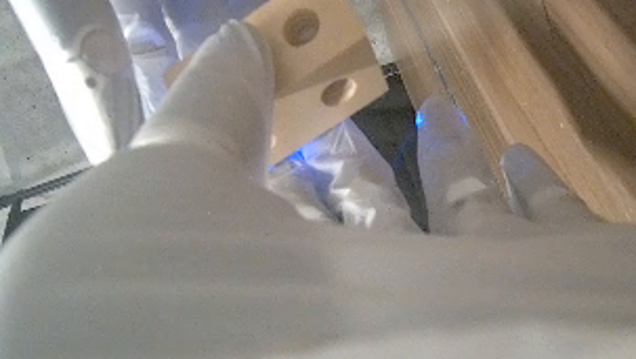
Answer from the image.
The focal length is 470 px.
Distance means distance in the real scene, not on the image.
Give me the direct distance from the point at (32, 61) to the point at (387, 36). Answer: 60.8 cm
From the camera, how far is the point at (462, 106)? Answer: 41.1 cm
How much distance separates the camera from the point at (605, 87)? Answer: 16.2 cm
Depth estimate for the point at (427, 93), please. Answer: 60.5 cm
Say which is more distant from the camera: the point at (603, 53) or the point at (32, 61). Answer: The point at (32, 61)
